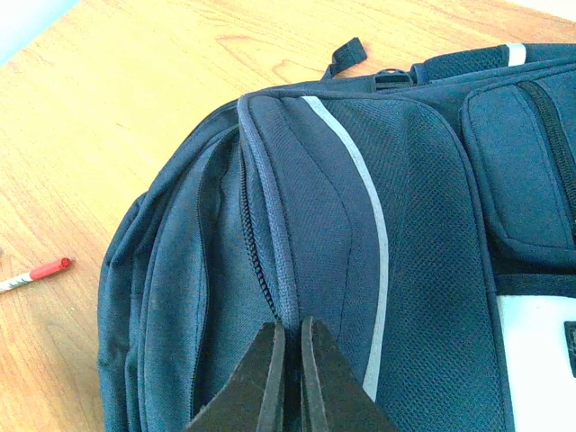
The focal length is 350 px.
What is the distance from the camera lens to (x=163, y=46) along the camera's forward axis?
483mm

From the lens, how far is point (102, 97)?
1.545 feet

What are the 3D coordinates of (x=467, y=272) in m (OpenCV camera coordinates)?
(0.094, 0.030, 0.183)

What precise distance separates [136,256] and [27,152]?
1.107 ft

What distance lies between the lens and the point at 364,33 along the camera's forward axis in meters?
0.404

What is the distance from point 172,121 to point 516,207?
36.5 cm

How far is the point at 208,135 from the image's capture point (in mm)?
250

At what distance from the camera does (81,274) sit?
0.366 metres

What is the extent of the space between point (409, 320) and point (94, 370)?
294mm

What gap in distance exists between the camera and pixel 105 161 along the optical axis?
16.61 inches

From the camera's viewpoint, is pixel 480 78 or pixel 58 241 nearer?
pixel 480 78

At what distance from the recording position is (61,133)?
46.2 cm

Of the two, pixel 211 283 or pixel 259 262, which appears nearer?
pixel 259 262

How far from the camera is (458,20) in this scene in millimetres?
379

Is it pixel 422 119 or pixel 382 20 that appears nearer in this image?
pixel 422 119

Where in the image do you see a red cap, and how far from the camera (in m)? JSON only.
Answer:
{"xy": [36, 272], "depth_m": 0.369}

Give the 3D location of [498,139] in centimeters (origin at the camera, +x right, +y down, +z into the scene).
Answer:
(12.7, -4.6, 21.2)

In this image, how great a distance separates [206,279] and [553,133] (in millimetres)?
222
